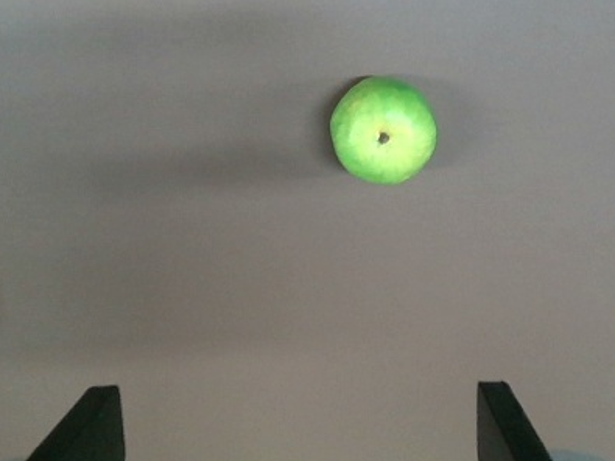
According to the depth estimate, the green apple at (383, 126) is 16.7 in from the camera.
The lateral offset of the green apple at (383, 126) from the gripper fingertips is 1.7 in right.
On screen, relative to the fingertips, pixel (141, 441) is lower.
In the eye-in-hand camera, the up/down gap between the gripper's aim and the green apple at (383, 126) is 2.5 in up.
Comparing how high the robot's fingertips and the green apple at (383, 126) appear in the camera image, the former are lower.
